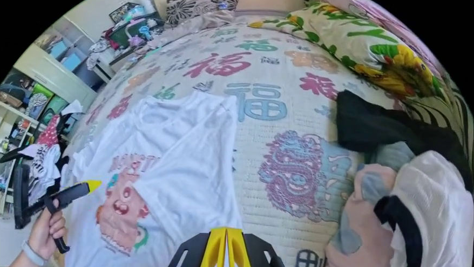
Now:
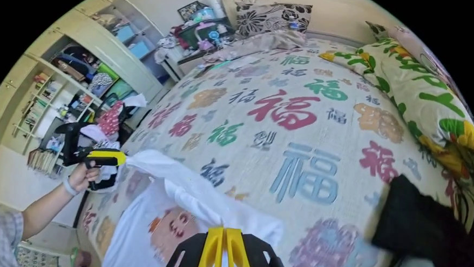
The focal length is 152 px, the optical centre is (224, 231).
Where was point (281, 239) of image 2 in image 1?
[243, 161]
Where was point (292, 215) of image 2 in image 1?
[248, 136]
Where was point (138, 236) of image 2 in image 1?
[90, 226]
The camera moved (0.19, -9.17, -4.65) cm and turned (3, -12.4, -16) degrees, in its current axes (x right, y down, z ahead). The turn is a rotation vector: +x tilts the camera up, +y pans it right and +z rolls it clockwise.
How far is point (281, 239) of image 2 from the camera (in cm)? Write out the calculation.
Same point in image 1: (243, 161)
Lens distortion: too large to triangulate
Estimated depth ~ 25.4 cm
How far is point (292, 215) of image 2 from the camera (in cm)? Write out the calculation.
Same point in image 1: (248, 136)
Lens distortion: too large to triangulate
Estimated depth ~ 25.5 cm
